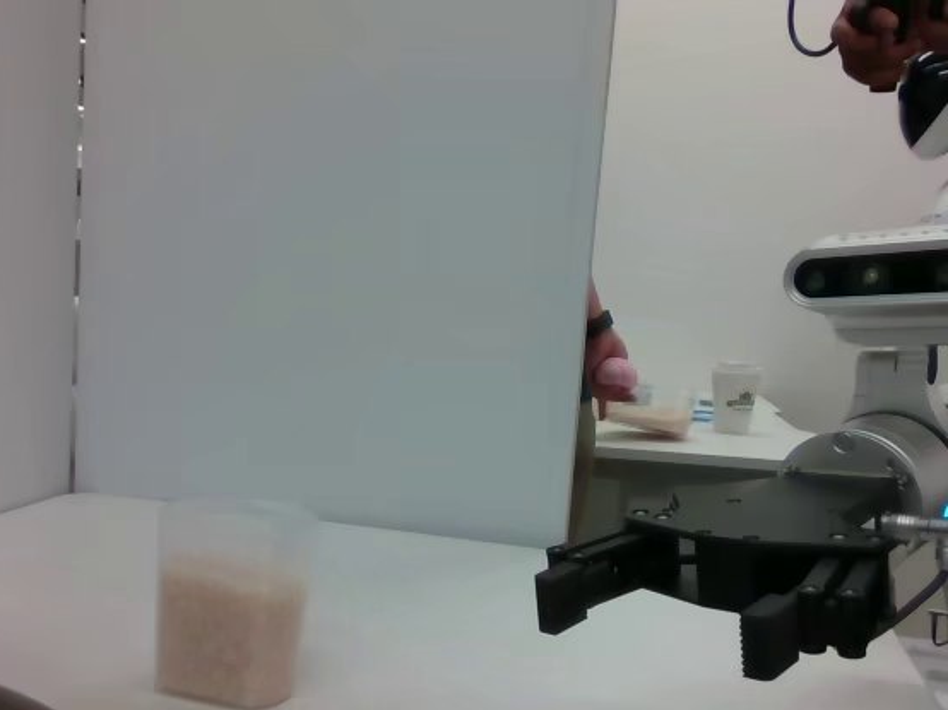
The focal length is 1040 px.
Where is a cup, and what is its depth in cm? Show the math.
Location: (235, 556)
Endpoints: (159, 601), (303, 607)
Apparent size = sqrt((303 - 159)^2 + (607 - 601)^2) = 144 px
Actual size ≈ 6.2 cm
Depth = focal length * actual size / apparent size = 1040 * 6.2 / 144 = 44.8 cm
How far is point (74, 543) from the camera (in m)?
0.690
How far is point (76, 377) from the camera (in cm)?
83.1
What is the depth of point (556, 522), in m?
0.748
